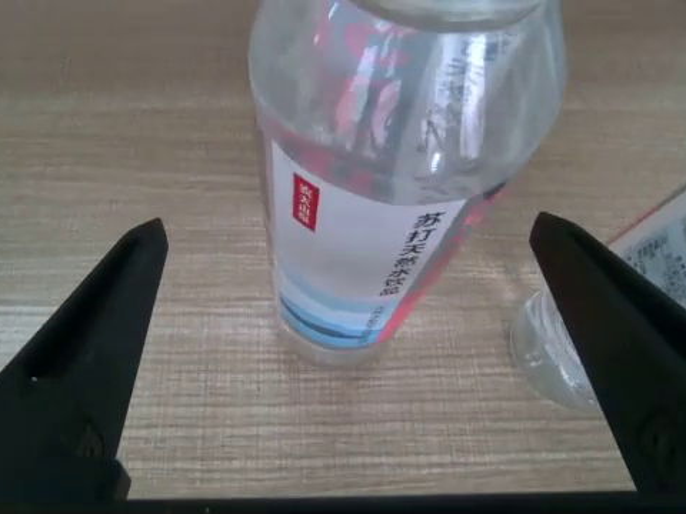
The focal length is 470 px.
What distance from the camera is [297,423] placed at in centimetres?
21.1

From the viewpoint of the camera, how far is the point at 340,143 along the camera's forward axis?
7.8cm

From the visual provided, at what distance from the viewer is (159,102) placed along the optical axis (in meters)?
0.277

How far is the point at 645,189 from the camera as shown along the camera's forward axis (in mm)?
291

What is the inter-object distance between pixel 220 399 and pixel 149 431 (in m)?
0.034

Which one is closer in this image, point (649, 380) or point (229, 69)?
point (649, 380)

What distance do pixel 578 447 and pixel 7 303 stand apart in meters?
0.279

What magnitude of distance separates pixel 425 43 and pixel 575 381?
0.601 feet

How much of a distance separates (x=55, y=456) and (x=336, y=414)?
0.533ft

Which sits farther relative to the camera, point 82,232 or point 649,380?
point 82,232

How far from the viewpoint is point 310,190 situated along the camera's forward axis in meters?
0.089

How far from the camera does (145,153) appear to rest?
0.852 feet

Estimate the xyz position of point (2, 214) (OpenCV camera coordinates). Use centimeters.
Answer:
(-18.0, -2.2, 23.2)

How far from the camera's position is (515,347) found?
0.767ft

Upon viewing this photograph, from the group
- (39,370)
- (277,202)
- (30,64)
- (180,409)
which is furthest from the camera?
(30,64)

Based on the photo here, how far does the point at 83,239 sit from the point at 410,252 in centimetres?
19.8

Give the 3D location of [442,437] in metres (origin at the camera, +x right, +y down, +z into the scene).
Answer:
(0.045, 0.083, 0.217)

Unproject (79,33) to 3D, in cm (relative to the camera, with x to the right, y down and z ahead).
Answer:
(-17.3, -14.7, 29.2)

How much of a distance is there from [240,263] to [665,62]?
1.059 feet

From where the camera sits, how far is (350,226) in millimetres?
94

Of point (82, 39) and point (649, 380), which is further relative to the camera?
point (82, 39)

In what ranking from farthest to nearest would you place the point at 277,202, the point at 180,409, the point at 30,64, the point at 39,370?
1. the point at 30,64
2. the point at 180,409
3. the point at 277,202
4. the point at 39,370

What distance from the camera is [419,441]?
215 millimetres
